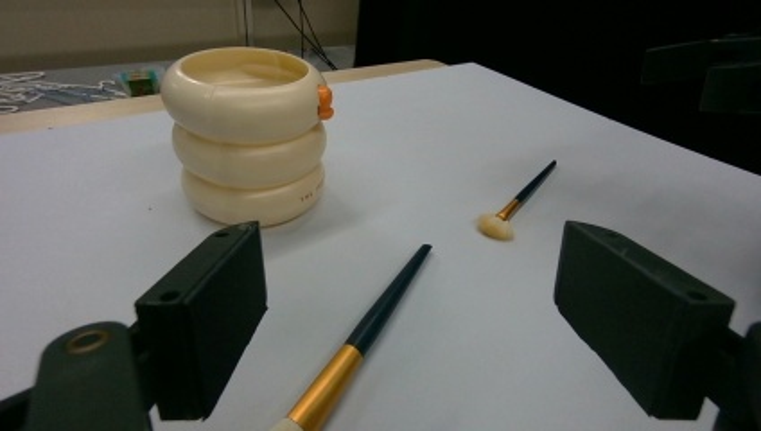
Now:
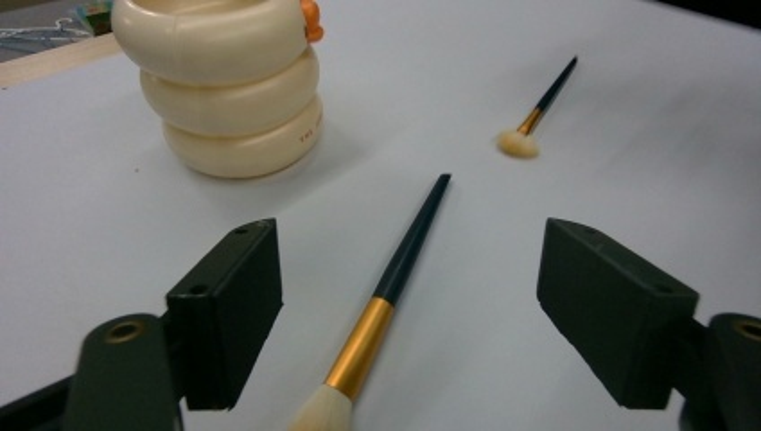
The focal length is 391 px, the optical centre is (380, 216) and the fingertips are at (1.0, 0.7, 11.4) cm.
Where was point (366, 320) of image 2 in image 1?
[334, 364]
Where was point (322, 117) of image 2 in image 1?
[322, 183]
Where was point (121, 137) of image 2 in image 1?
[141, 179]
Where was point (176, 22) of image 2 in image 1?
[214, 90]
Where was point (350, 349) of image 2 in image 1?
[316, 389]
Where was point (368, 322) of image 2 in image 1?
[336, 367]
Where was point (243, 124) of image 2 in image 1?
[252, 179]
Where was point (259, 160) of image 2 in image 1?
[261, 212]
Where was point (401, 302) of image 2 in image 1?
[370, 353]
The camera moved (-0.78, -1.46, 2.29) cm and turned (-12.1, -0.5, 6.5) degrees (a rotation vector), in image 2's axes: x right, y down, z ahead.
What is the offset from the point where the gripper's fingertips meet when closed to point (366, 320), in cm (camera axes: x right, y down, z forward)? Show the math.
Match in image 1: (334, 364)
Lens distortion: small
Without the rotation = (334, 364) rotated by (12.1, 0.5, -6.5) degrees = (351, 279)
Parallax in y = 279 - 320 = -41 px
Pixels from centre = 279 - 216 = 63 px
Depth = (focal length * move down - pixels from centre * move ahead) / parallax = (391 * (-1.46) - 63 * 2.29) / (-41) = (-570.86 - 144.27) / (-41) = -715.13 / (-41) = 17.4 cm
Right of the camera = (x - centre x) * depth / focal length = (366 - 380) * 17.4 / 391 = -0.6 cm
Down from the camera = (y - centre y) * depth / focal length = (320 - 216) * 17.4 / 391 = 4.6 cm
Offset = (right, down, depth) - fingertips = (-0.6, 4.6, 17.4) - (1.0, 0.7, 11.4) = (-1.6, 3.9, 6.0) cm
Between the fingers? no
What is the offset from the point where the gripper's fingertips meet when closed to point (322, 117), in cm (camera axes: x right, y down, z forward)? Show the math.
Match in image 1: (322, 183)
Lens distortion: small, but the shift is too small to rely on once the turn is undone
Estimated depth ~ 26.5 cm
Right of the camera = (x - centre x) * depth / focal length = (322 - 380) * 26.5 / 391 = -3.9 cm
Down from the camera = (y - centre y) * depth / focal length = (117 - 216) * 26.5 / 391 = -6.7 cm
Offset = (right, down, depth) - fingertips = (-3.9, -6.7, 26.5) - (1.0, 0.7, 11.4) = (-4.9, -7.4, 15.1) cm
Between the fingers? no
